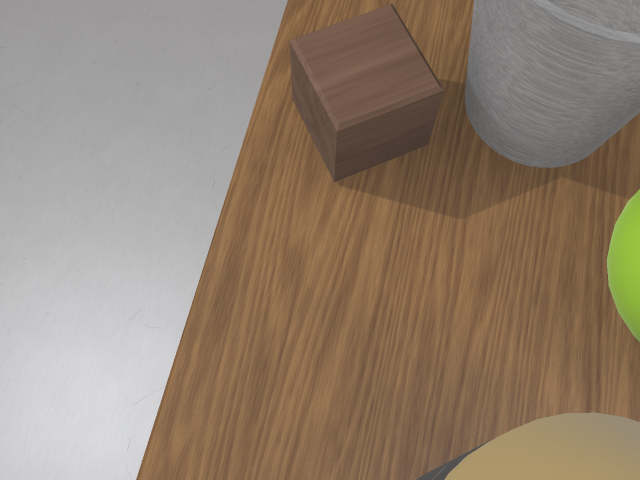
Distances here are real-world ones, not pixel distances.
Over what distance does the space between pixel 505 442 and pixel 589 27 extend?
0.119 meters

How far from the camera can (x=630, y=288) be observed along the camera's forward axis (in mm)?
214

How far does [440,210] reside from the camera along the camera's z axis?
10.47 inches

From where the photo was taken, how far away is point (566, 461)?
4.03 inches

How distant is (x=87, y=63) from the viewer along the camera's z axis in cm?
115.6

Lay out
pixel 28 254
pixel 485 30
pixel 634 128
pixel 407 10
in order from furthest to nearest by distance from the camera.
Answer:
pixel 28 254, pixel 407 10, pixel 634 128, pixel 485 30

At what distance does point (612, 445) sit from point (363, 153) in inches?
6.59

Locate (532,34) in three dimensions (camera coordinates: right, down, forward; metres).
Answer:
(0.060, -0.058, 0.200)

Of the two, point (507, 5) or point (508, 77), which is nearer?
point (507, 5)

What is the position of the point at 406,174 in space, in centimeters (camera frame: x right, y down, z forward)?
(3.3, -2.5, 27.1)

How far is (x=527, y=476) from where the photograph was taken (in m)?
0.104

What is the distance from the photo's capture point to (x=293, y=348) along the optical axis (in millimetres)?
246

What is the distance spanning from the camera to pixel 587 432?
11.0 centimetres

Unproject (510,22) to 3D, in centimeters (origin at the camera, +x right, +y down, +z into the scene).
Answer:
(5.5, -6.2, 20.5)

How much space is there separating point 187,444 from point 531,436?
14.7cm

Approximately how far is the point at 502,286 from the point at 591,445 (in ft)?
0.501

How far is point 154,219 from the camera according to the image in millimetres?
1053

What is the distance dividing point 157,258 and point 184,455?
2.693ft

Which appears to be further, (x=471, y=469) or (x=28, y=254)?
(x=28, y=254)

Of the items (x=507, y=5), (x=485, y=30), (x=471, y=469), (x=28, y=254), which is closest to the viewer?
(x=471, y=469)

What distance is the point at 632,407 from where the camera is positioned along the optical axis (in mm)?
239

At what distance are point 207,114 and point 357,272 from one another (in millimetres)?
909

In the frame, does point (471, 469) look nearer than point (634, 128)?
Yes
